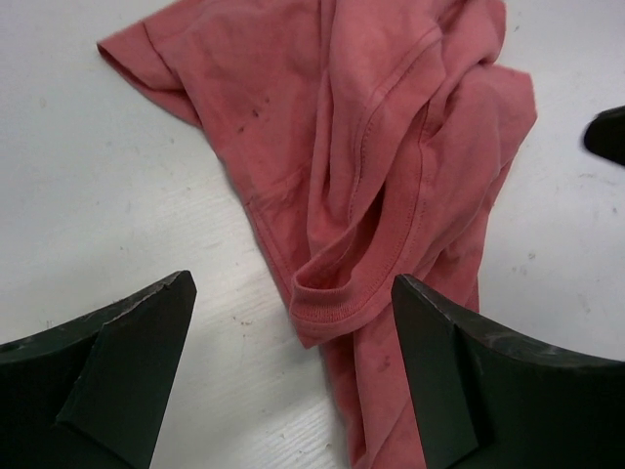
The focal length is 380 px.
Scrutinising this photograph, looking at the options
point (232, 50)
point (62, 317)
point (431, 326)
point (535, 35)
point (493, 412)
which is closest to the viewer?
point (493, 412)

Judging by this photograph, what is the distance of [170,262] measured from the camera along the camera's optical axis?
24.2cm

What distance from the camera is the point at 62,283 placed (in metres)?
0.226

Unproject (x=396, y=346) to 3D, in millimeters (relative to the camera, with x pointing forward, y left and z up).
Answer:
(218, -52, -62)

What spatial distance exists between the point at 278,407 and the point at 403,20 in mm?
242

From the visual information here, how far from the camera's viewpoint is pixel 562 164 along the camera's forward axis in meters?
0.326

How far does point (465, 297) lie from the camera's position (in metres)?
0.250

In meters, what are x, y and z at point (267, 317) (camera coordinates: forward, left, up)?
(0.242, 0.024, -0.050)

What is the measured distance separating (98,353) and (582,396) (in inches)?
3.53

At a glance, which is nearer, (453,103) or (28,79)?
(453,103)

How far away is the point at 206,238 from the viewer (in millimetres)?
251

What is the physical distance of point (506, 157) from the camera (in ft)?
0.826

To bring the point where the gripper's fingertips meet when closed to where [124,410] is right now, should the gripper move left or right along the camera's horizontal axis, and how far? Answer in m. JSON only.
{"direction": "left", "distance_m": 0.041}

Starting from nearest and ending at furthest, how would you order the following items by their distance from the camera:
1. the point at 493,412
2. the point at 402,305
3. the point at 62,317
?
the point at 493,412 < the point at 402,305 < the point at 62,317

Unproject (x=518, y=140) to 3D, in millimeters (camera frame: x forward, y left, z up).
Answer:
(255, -143, 66)

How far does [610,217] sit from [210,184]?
32.6 cm

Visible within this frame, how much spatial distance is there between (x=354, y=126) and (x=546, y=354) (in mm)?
159

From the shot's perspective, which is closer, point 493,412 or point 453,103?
point 493,412

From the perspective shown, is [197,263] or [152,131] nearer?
[197,263]

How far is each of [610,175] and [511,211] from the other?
4.52 inches

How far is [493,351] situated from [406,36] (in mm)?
203

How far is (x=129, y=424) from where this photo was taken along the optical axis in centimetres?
10.0

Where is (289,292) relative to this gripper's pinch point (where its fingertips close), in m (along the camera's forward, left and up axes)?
(0.090, 0.004, -0.017)

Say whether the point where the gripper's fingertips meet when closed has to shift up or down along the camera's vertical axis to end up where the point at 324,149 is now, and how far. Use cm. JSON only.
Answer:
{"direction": "up", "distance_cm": 6.8}

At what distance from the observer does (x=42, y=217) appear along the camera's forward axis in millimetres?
236

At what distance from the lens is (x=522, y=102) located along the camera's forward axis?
0.845 ft

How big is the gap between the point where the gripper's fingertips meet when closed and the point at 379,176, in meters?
0.086
